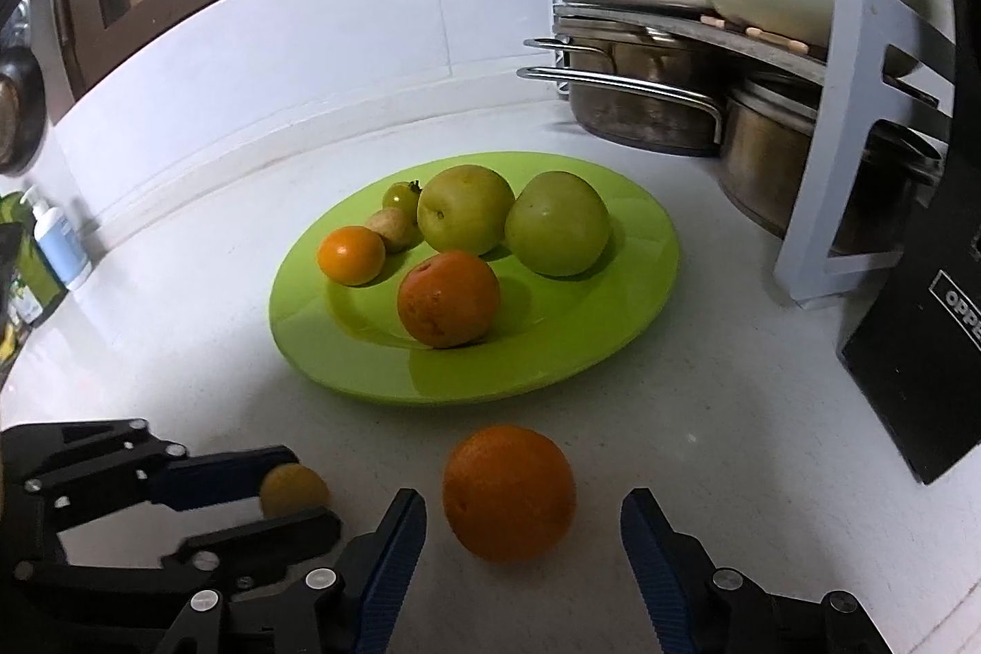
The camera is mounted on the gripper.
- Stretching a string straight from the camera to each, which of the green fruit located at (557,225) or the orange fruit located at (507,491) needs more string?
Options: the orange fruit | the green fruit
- the green fruit
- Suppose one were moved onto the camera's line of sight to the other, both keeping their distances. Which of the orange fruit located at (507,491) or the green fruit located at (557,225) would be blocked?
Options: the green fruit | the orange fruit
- the green fruit
